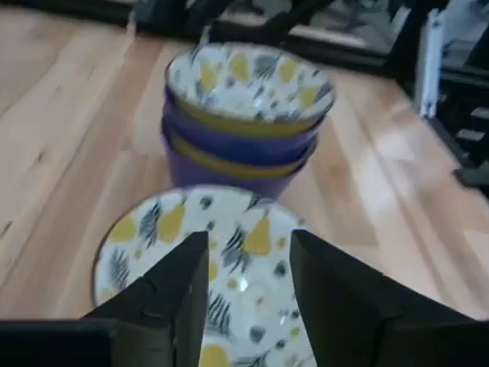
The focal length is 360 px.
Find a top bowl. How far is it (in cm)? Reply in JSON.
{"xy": [258, 93], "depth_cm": 30.6}
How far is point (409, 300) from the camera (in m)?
0.07
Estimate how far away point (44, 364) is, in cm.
3.6
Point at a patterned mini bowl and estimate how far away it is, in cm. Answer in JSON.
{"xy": [191, 172], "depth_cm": 26.1}
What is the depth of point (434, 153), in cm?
42.0
